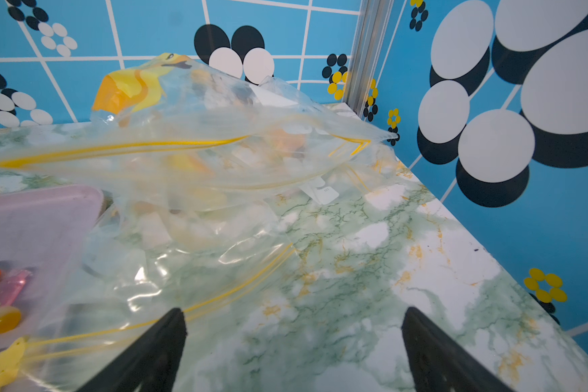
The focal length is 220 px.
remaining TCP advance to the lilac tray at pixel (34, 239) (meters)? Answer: about 0.095 m
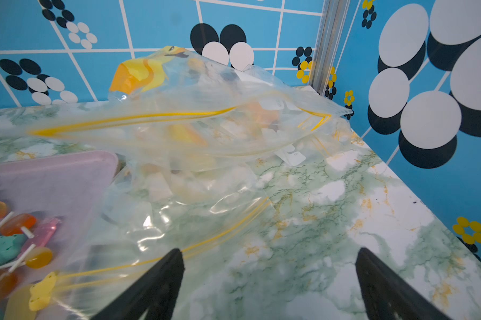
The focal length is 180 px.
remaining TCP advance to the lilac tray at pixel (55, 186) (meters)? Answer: about 0.103 m
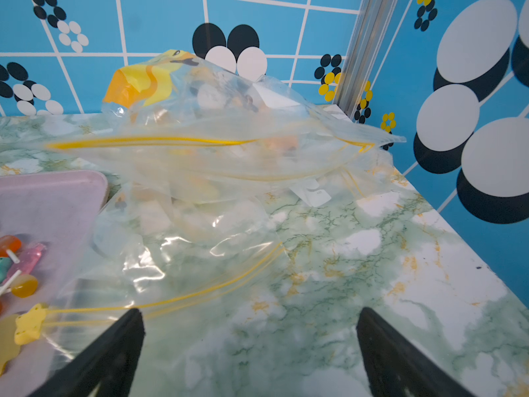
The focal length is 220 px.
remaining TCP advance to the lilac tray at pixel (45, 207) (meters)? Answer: about 0.129 m
